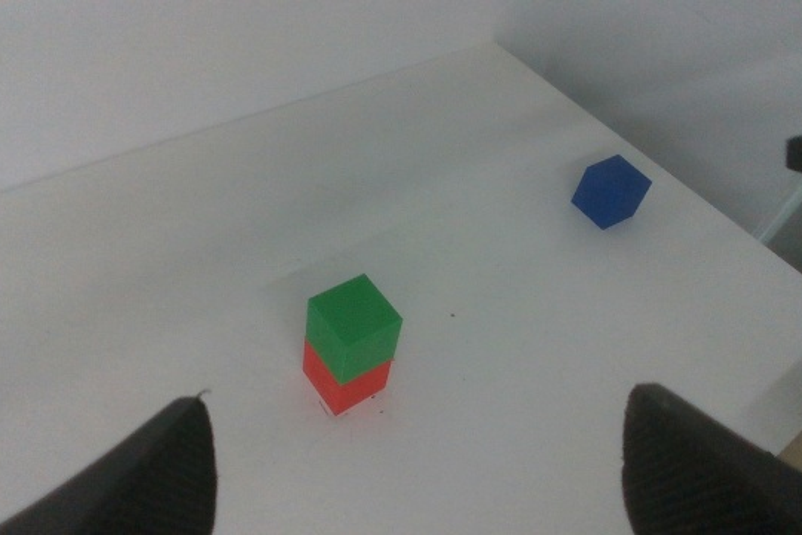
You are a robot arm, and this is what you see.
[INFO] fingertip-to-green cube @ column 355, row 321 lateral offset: Left by 33 mm
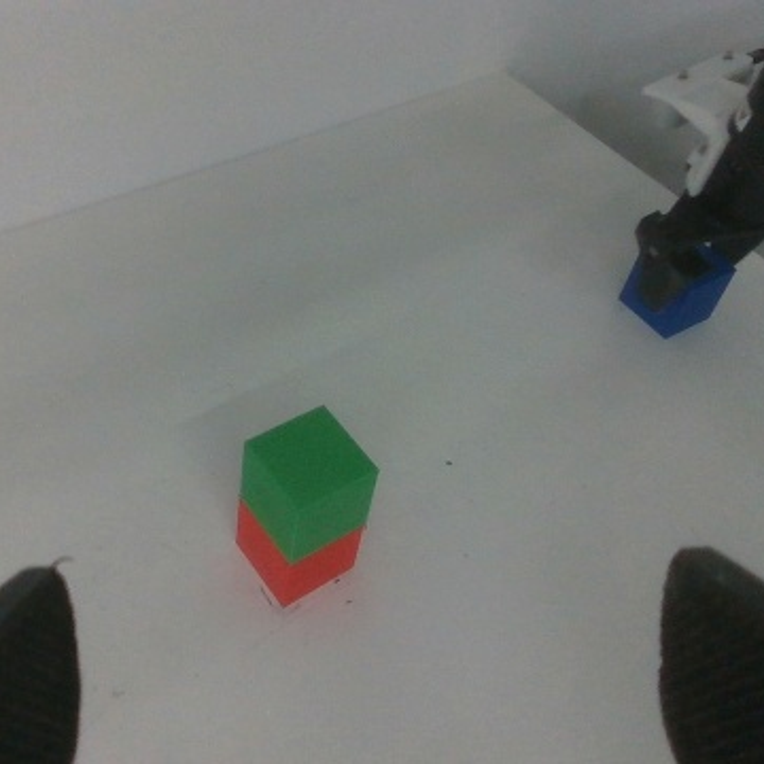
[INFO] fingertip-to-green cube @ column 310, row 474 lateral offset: Left by 17 mm
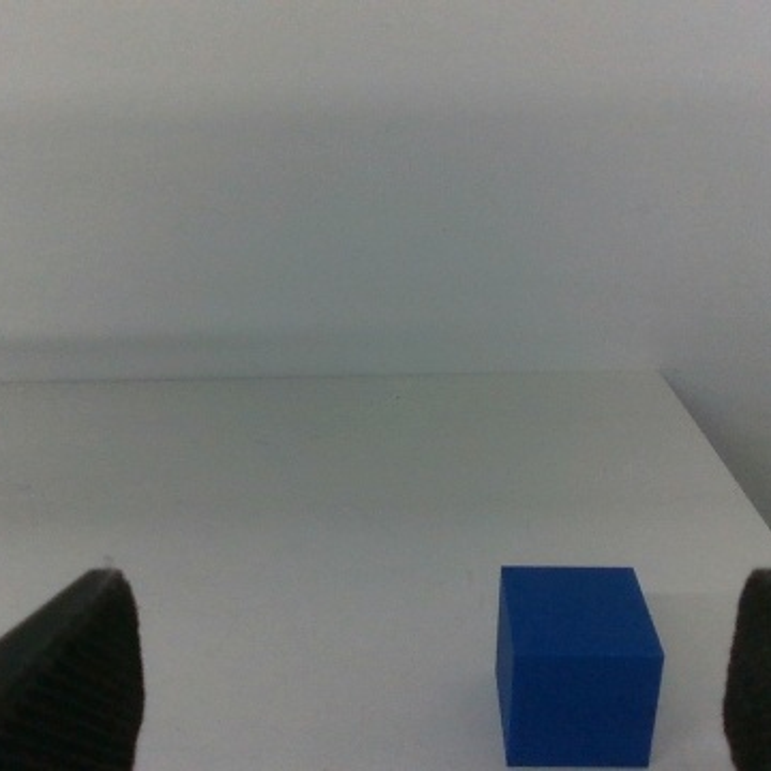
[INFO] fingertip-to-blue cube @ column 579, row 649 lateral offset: Right by 57 mm
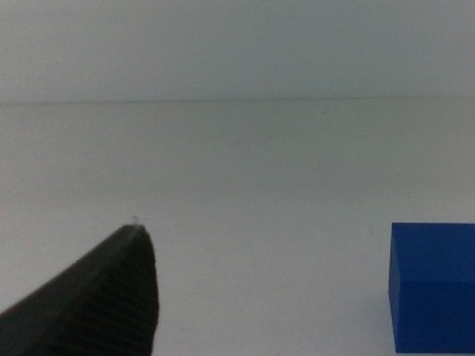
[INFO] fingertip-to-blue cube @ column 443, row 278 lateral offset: Right by 58 mm
